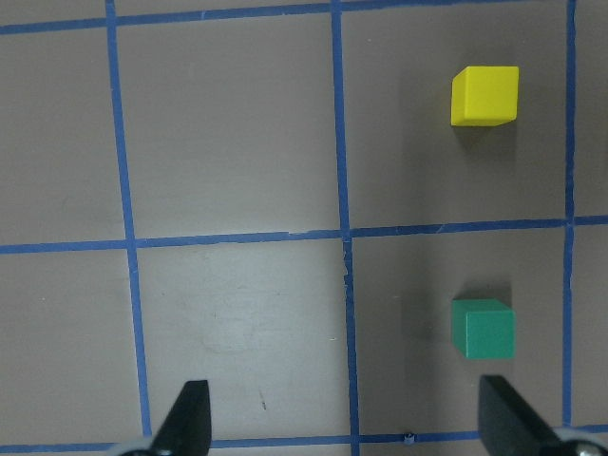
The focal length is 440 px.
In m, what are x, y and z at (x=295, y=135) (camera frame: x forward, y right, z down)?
(0.474, -0.011, -0.102)

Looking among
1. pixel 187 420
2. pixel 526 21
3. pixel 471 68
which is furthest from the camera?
pixel 526 21

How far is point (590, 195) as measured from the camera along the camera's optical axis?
473 millimetres

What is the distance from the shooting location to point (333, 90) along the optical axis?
0.47 m

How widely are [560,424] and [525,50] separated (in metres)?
0.41

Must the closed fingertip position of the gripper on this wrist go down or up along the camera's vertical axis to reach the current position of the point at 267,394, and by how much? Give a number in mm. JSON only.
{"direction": "down", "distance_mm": 131}

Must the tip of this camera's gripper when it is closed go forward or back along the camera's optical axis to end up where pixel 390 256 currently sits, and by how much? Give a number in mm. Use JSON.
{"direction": "forward", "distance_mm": 324}

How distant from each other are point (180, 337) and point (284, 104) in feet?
0.93

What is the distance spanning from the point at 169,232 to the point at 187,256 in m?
0.03

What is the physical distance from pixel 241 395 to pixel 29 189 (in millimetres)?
330

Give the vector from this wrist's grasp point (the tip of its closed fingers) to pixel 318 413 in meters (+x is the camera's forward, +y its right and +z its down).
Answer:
(0.343, 0.001, 0.153)

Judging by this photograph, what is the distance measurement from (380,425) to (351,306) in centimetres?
14.2

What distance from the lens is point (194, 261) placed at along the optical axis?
1.609ft

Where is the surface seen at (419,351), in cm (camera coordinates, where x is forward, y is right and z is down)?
(49.4, 12.6, 13.7)

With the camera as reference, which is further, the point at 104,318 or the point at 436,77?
the point at 104,318

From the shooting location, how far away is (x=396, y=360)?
0.49 m

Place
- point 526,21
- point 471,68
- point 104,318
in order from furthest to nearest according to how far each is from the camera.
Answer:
point 104,318 > point 526,21 > point 471,68

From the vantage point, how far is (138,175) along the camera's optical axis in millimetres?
482

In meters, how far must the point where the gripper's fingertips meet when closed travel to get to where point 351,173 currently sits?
0.34

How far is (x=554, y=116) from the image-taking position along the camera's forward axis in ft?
1.53

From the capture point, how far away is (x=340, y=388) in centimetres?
50.0

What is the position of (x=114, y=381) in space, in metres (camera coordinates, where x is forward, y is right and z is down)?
(0.506, -0.221, 0.174)

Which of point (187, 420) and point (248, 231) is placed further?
point (248, 231)

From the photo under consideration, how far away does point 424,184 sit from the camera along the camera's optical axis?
18.73 inches

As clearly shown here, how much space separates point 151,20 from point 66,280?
0.984ft

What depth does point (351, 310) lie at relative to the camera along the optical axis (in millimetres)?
491
